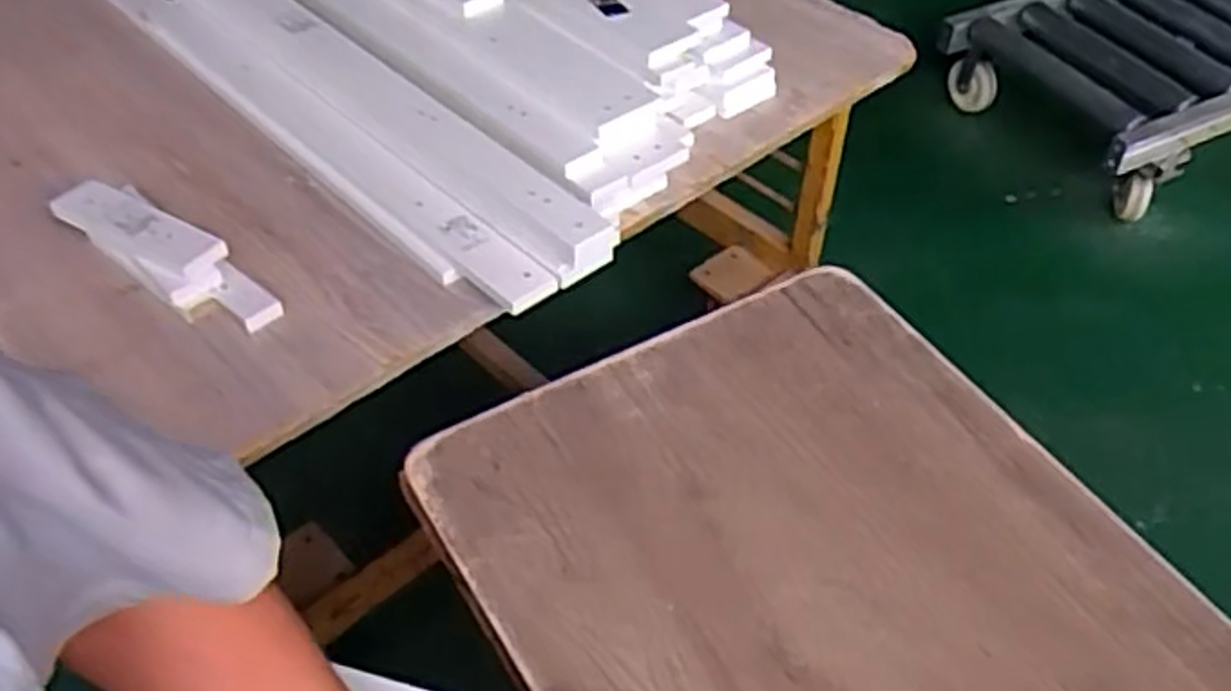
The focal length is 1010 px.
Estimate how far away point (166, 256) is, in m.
1.01
